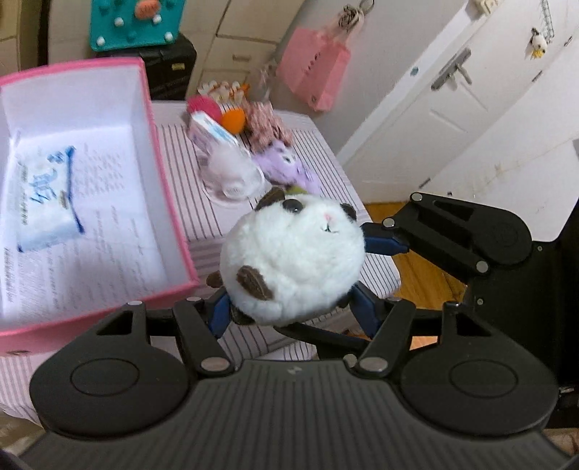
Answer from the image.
With the origin at the red puff and x increasing to the left in the image, is the round white plush toy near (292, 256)'s x coordinate negative or positive? negative
Which way would a fan aimed from the round white plush toy at the red puff push the air, left or right as seen by the camera? left
If the picture were mirrored top-to-bottom, would the round white plush toy then sit nearer the bottom edge than the red puff? no
Leaving out the nearer of the orange sponge and the round white plush toy to the camera, is the round white plush toy the one left? no
